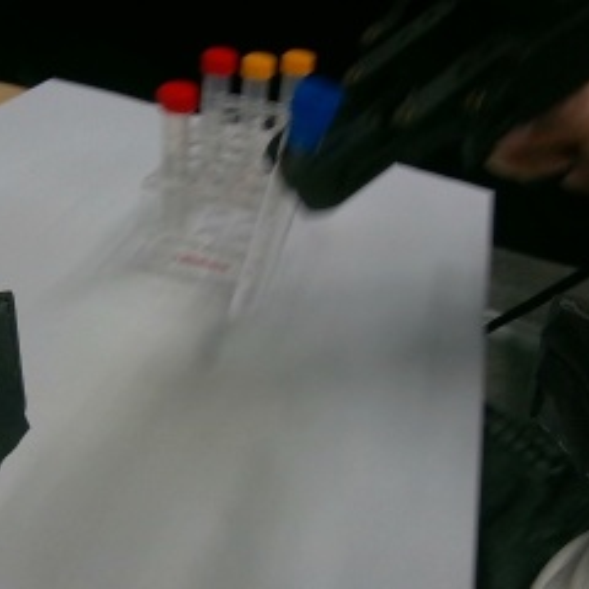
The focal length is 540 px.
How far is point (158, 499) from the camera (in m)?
0.250
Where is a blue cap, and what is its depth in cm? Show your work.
Location: (317, 92)
Edges: (299, 150), (323, 80)
Span in pixels = √((323 − 299)² + (150 − 80)²) = 74 px
True span ≈ 2.5 cm
Distance = focal length × true span ÷ span in pixels = 540 × 2.5 ÷ 74 = 18.2 cm
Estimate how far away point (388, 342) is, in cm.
34.3
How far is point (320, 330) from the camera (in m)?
0.347
